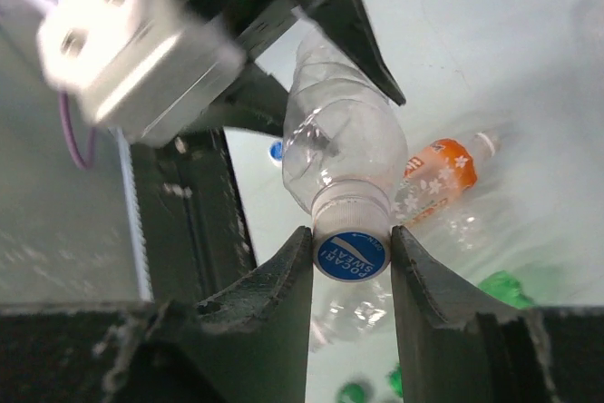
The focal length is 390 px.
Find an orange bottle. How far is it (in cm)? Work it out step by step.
Location: (443, 169)
Edges: (426, 147), (457, 197)
Apparent size = sqrt((457 - 426)^2 + (197 - 147)^2) = 59 px
Physical size ≈ 6.1 cm
Depth = focal length * physical size / apparent size = 390 * 6.1 / 59 = 40.3 cm
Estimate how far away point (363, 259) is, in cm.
13.9
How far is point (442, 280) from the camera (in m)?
0.09
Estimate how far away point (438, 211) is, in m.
0.42
